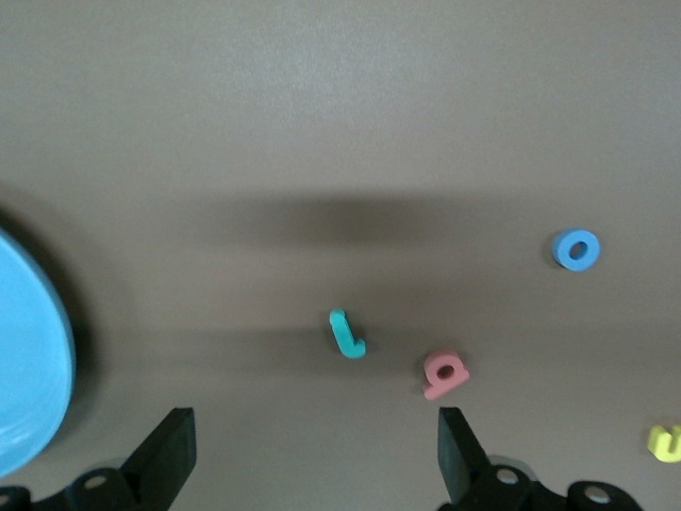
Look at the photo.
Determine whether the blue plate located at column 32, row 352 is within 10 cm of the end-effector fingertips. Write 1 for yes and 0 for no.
0
